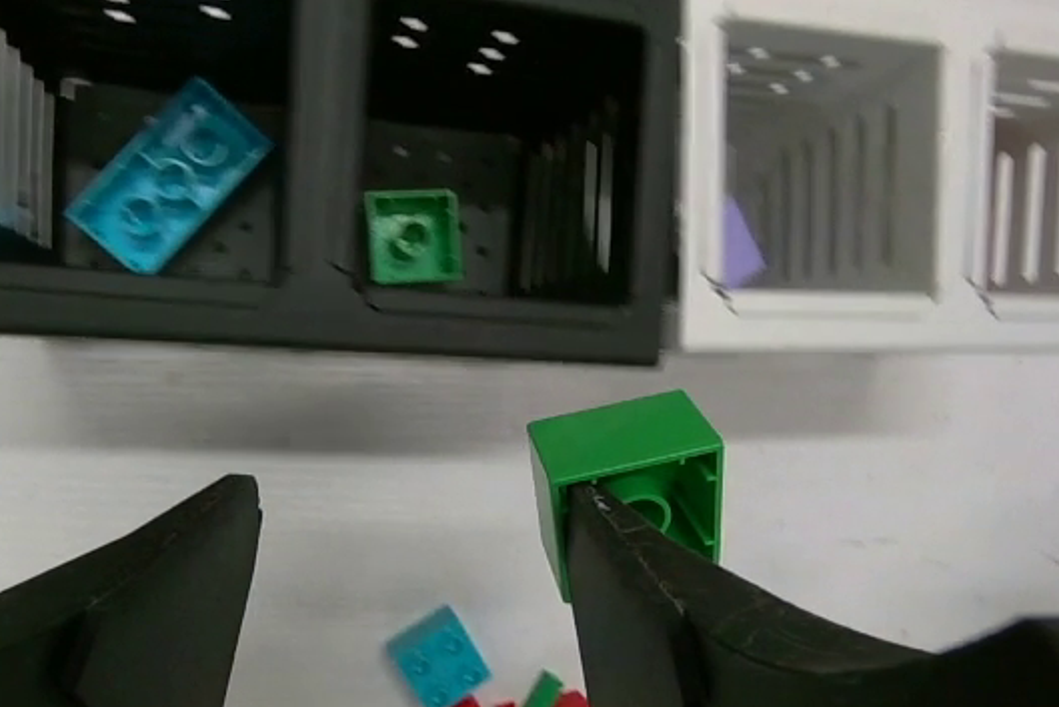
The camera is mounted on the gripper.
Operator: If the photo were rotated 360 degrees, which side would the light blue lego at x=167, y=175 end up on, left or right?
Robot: Left.
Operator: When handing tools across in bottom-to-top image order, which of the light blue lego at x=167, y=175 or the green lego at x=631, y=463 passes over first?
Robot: The green lego.
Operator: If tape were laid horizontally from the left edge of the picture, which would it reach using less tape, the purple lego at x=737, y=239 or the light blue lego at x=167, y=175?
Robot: The light blue lego.
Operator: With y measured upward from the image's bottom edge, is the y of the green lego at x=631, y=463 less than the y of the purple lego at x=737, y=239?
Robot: Yes.
